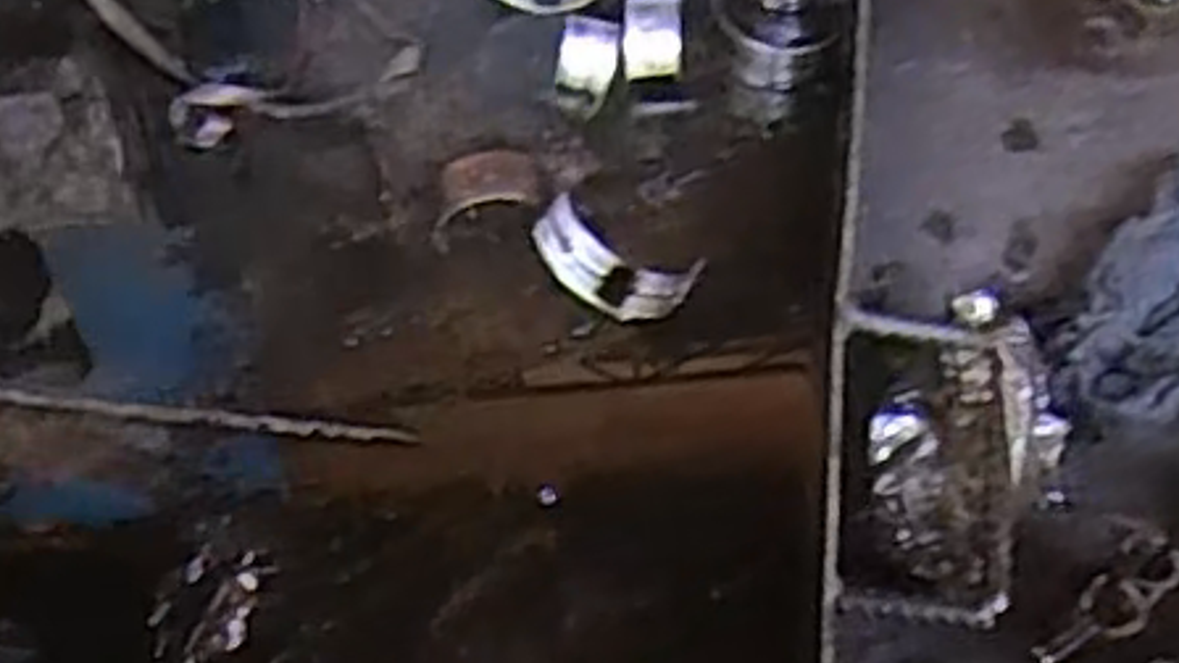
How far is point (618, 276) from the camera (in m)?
0.646
